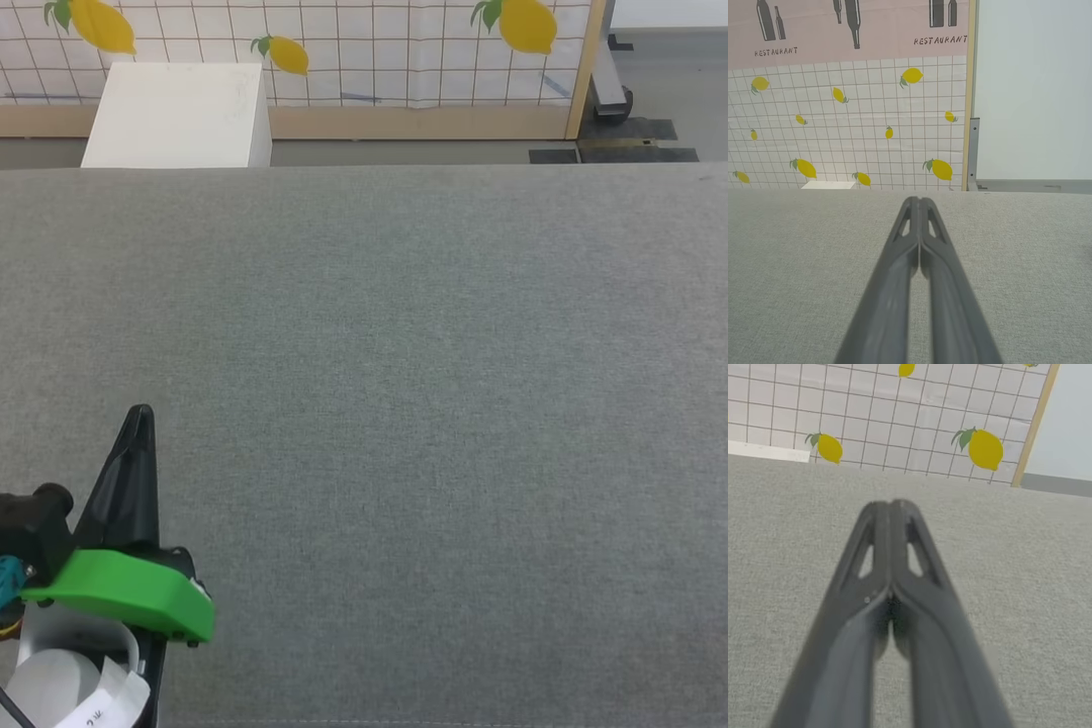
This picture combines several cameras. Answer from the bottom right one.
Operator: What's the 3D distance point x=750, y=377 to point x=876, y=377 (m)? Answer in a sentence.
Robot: As the crow flies, point x=750, y=377 to point x=876, y=377 is 0.246 m.
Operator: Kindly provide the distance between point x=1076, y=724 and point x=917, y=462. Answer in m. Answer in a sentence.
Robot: Between point x=1076, y=724 and point x=917, y=462, the distance is 0.786 m.
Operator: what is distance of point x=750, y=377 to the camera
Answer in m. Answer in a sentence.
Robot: The distance from the camera to point x=750, y=377 is 0.880 m.
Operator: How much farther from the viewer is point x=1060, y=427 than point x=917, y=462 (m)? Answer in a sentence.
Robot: Along the optical axis, point x=1060, y=427 is offset behind point x=917, y=462 by 0.160 m.
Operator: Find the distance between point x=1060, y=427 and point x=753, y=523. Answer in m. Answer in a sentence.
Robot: Going straight from point x=1060, y=427 to point x=753, y=523 covers 0.978 m.
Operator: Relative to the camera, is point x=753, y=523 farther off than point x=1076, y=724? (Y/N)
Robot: Y
